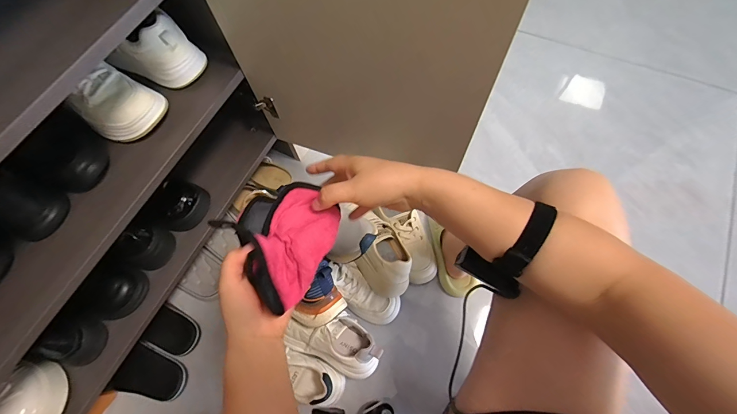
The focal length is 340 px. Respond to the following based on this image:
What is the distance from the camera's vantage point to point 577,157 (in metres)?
0.929

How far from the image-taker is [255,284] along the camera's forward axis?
0.355m

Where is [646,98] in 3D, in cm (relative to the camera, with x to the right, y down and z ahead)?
(80.0, -31.2, 97.5)

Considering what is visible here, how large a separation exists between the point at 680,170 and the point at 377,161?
96.0cm

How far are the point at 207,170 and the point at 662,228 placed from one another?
112.4 centimetres

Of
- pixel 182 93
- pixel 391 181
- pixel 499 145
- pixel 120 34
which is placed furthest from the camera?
pixel 499 145

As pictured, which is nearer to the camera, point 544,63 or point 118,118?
point 118,118

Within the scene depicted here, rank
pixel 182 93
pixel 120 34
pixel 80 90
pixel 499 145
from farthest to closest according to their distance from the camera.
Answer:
pixel 499 145 > pixel 182 93 > pixel 80 90 > pixel 120 34

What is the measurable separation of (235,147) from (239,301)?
543mm

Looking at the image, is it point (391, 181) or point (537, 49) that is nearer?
point (391, 181)

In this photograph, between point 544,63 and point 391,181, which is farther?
point 544,63

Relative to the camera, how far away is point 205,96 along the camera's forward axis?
61.5cm

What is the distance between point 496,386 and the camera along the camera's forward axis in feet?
1.334

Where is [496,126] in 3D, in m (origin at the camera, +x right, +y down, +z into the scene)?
(0.363, -0.228, 0.957)

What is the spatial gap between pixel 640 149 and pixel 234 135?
1045 millimetres

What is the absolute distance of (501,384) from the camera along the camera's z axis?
402mm

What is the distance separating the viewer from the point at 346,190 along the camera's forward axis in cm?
35.2

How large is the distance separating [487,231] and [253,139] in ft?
2.114

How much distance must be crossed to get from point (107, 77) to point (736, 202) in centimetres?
142.2

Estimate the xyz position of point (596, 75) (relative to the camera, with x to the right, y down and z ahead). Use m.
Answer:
(0.685, -0.396, 1.016)

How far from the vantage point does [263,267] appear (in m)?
0.344

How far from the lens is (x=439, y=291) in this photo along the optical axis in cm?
79.0

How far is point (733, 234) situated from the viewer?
2.799 ft
